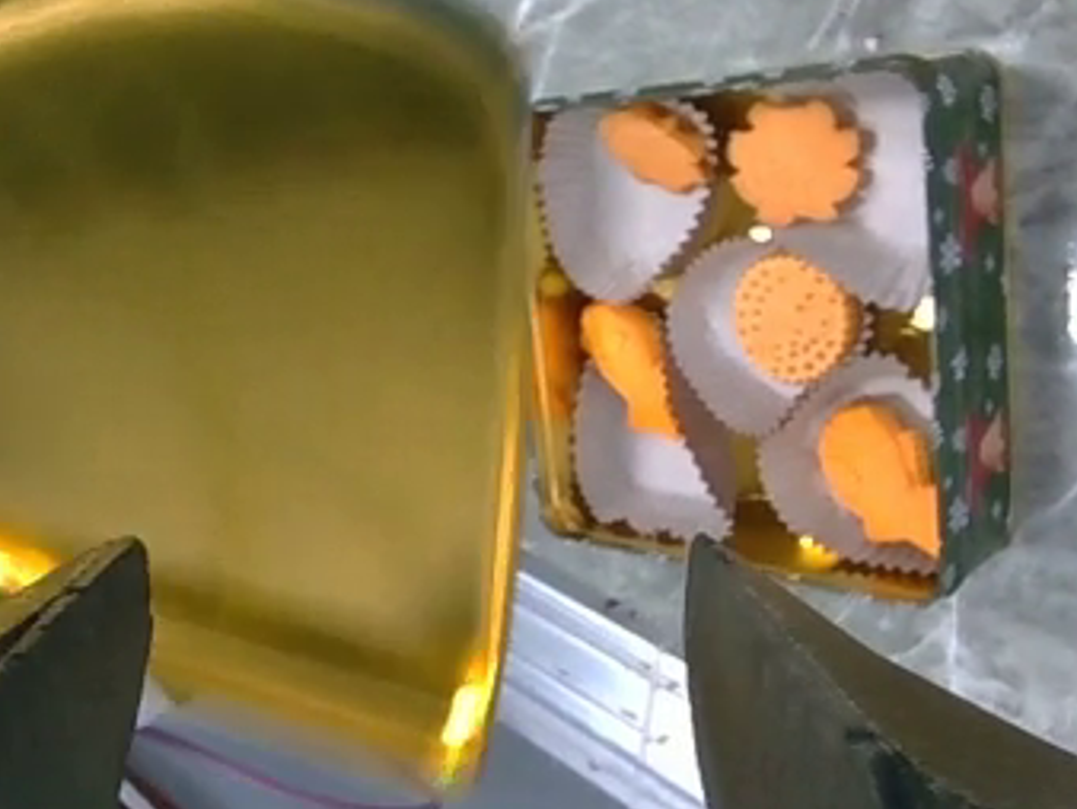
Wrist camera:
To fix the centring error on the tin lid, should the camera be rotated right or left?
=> left
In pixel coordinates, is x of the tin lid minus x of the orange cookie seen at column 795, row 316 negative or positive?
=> negative
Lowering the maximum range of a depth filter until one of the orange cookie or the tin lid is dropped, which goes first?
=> the orange cookie
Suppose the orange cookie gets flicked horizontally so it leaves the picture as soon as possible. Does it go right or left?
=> right
